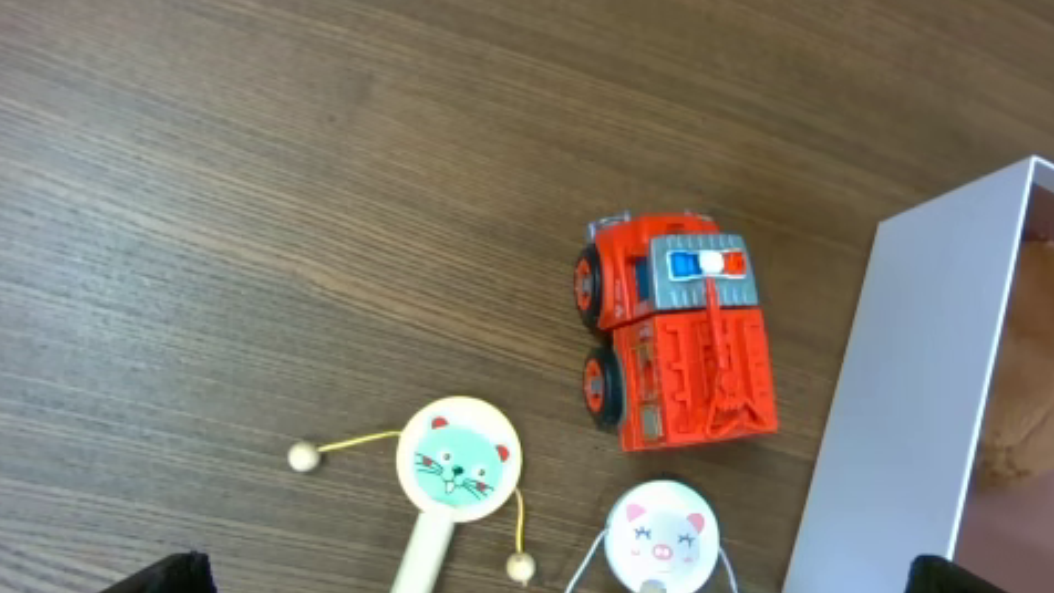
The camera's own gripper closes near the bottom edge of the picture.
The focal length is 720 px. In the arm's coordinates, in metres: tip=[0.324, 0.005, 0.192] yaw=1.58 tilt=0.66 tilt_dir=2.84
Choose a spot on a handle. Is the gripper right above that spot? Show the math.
Handle: pixel (419, 567)
Where the gripper would land: (440, 504)
Gap right in the picture ≈ -0.007 m
Gap up in the picture ≈ -0.023 m
Picture right, in the arm's axes = (cos(yaw), sin(yaw)) = (cos(1.58), sin(1.58)) = (-0.009, 1.000)
Picture up, in the arm's axes = (-sin(yaw), cos(yaw)) = (-1.000, -0.009)
Move = gap right · picture right + gap up · picture up = -0.007 · (-0.009, 1.000) + (-0.023) · (-1.000, -0.009) = (0.023, -0.007) m
Goal = tip + move = (0.324, 0.005) + (0.023, -0.007) = (0.347, -0.002) m
Distance to move = √(0.023² + (-0.007)²) = 0.024 m
Lined up (within 0.02 m)? 0.024 ≥ 0.02, so no
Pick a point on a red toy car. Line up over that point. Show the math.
Red toy car: pixel (665, 288)
Where the gripper would land: (440, 504)
Gap right in the picture ≈ 0.072 m
Gap up in the picture ≈ 0.078 m
Picture right, in the arm's axes = (cos(yaw), sin(yaw)) = (cos(1.58), sin(1.58)) = (-0.009, 1.000)
Picture up, in the arm's axes = (-sin(yaw), cos(yaw)) = (-1.000, -0.009)
Move = gap right · picture right + gap up · picture up = 0.072 · (-0.009, 1.000) + 0.078 · (-1.000, -0.009) = (-0.079, 0.071) m
Goal = tip + move = (0.324, 0.005) + (-0.079, 0.071) = (0.245, 0.076) m
Distance to move = √((-0.079)² + 0.071²) = 0.106 m
Lined up to begin with (within 0.02 m)? 0.106 ≥ 0.02, so no
